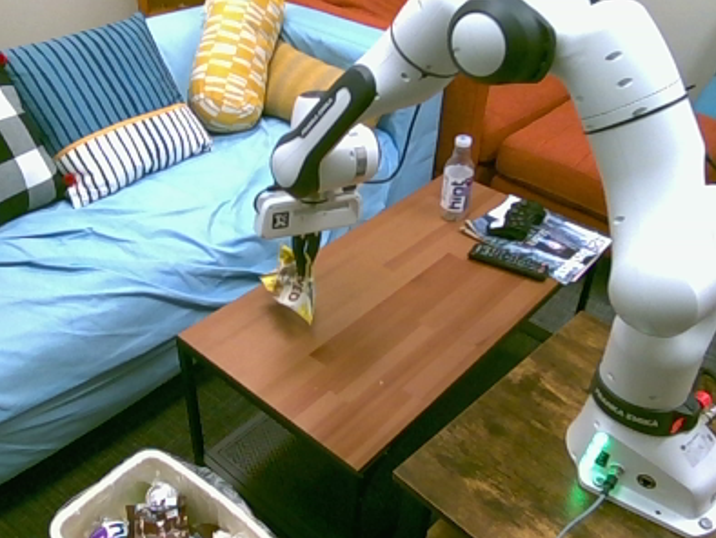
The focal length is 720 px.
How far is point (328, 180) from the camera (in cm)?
110.2
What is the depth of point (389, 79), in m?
0.960
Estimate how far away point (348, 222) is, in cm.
132.7
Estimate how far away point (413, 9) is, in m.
0.914
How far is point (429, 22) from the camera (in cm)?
89.2
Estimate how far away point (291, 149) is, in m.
1.080
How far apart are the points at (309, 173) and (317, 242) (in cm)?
27.4
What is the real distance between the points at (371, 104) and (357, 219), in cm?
38.0
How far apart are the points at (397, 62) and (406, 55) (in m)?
0.015
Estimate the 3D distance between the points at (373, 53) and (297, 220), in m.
0.383
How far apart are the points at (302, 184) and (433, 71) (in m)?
0.264
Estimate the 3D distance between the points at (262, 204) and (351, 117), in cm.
30.7
